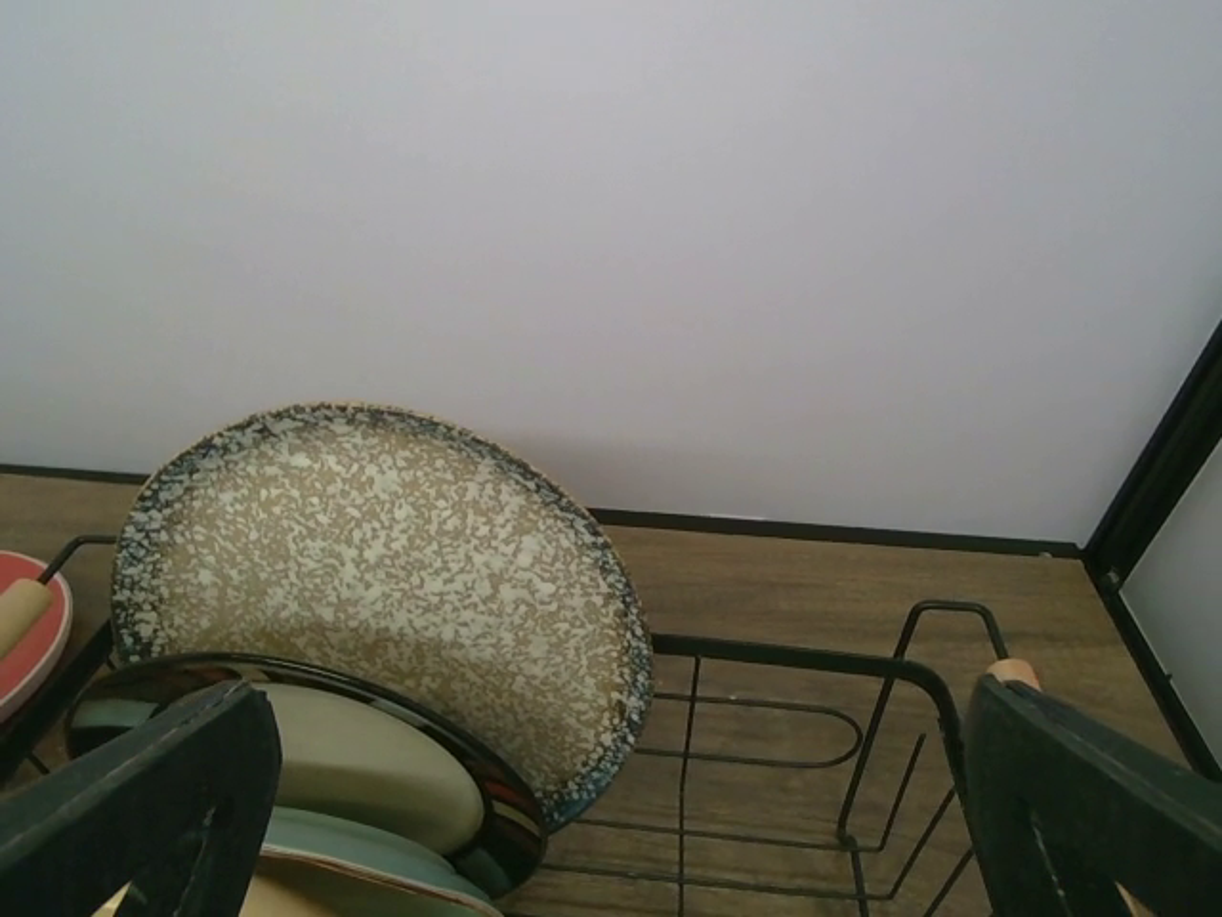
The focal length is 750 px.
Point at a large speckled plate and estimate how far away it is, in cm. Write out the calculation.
Pixel: (371, 543)
Endpoints: (145, 486), (649, 685)
Apparent size = √((649 − 145)² + (685 − 486)²) = 542 px
Physical size ≈ 25.2 cm
Distance from the camera = focal length × physical size / apparent size = 750 × 25.2 / 542 = 34.9 cm
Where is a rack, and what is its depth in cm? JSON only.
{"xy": [96, 658], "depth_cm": 36.9}
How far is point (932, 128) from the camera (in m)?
0.47
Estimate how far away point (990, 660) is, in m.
0.55
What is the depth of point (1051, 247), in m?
0.51
